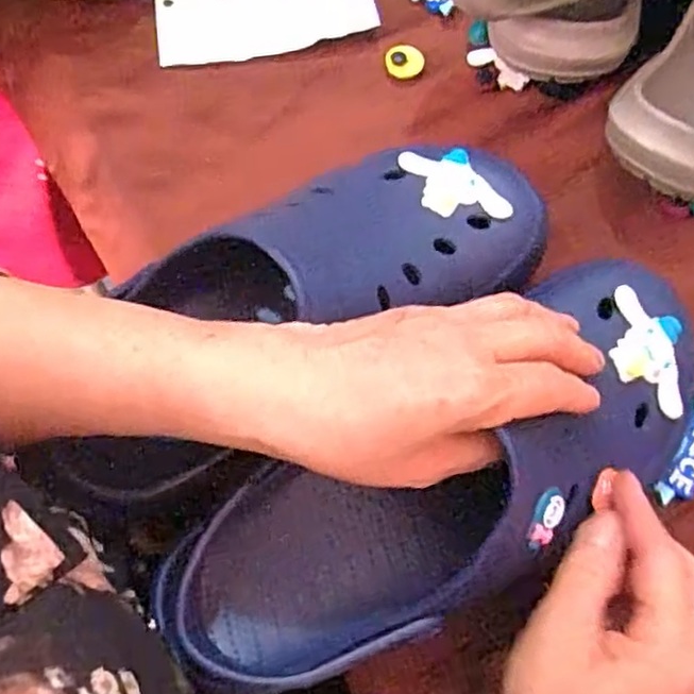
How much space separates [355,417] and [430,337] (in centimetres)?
4.3

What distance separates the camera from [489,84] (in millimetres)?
465

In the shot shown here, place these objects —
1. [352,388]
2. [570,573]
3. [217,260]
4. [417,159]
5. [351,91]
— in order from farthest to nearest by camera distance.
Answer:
[351,91] > [417,159] > [217,260] > [570,573] > [352,388]

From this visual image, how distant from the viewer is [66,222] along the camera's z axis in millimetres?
586

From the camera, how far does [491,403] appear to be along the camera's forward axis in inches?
10.12

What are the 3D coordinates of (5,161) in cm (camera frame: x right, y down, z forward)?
(-27.1, -14.8, 55.5)

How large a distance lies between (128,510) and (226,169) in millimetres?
227

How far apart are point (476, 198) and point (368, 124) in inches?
5.45

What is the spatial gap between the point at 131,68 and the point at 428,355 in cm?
32.0

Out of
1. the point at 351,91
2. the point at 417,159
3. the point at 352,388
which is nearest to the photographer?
the point at 352,388

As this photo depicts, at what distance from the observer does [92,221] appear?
1.488 feet

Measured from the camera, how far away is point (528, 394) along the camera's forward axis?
0.268m

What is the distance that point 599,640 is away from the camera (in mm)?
275

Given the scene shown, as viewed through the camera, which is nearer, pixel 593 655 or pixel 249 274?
pixel 593 655

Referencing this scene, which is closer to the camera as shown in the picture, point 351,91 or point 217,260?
point 217,260

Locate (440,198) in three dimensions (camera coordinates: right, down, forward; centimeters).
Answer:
(4.7, -7.4, 35.2)

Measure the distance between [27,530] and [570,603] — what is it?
20.4 centimetres

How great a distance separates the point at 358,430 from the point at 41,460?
0.139 meters

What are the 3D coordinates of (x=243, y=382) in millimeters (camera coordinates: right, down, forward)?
(-38, 13, 259)

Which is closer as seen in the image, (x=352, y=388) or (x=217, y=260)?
(x=352, y=388)

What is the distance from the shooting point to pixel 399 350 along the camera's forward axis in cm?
26.8

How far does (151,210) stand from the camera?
0.442m

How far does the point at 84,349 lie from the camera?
260 mm
